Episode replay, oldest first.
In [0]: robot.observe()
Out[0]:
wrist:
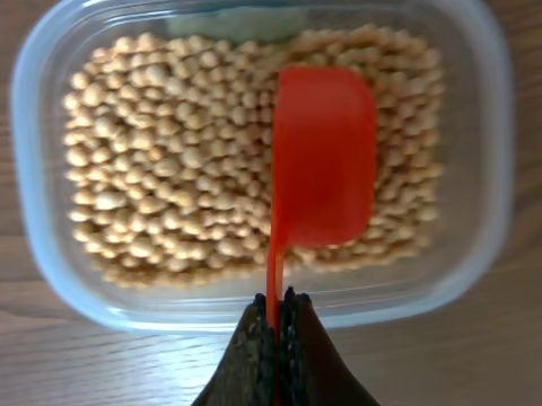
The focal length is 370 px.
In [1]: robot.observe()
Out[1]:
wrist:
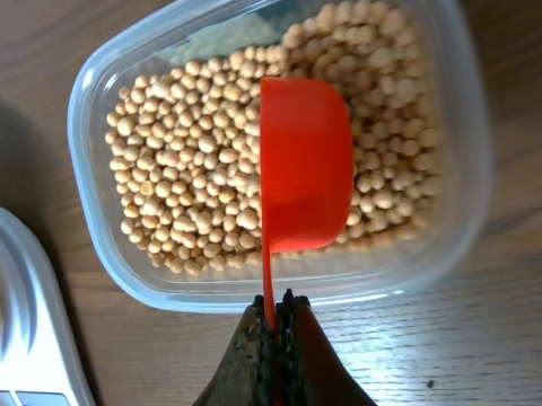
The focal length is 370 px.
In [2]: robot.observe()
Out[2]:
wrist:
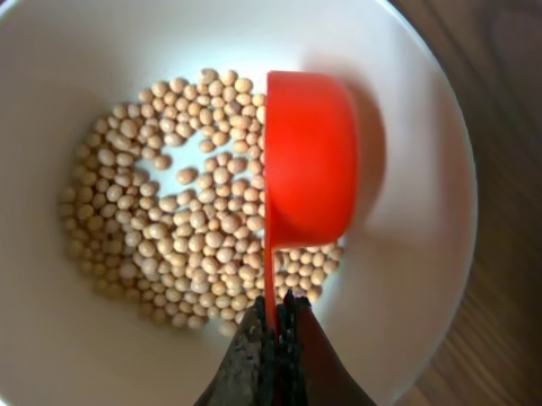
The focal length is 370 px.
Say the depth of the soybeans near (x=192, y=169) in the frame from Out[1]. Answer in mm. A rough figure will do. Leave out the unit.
164
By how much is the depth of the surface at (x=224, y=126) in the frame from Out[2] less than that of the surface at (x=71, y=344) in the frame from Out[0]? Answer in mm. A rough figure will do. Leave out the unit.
27
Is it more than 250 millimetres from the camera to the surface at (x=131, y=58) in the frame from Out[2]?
no
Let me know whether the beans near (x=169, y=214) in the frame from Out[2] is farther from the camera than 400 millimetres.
no
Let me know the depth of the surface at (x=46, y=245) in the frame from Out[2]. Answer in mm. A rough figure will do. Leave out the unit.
149
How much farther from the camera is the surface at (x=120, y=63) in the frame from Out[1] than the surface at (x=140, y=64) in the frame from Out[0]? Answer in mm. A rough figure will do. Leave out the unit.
20
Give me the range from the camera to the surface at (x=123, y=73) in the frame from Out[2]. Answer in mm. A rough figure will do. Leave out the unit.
151
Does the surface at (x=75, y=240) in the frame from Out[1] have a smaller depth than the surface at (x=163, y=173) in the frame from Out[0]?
no
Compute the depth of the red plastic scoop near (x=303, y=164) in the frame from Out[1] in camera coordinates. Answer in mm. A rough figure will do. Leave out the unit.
104
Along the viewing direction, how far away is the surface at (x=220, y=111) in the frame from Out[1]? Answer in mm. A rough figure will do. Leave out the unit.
159
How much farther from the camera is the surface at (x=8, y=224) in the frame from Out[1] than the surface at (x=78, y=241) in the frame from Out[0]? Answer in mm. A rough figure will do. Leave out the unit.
152
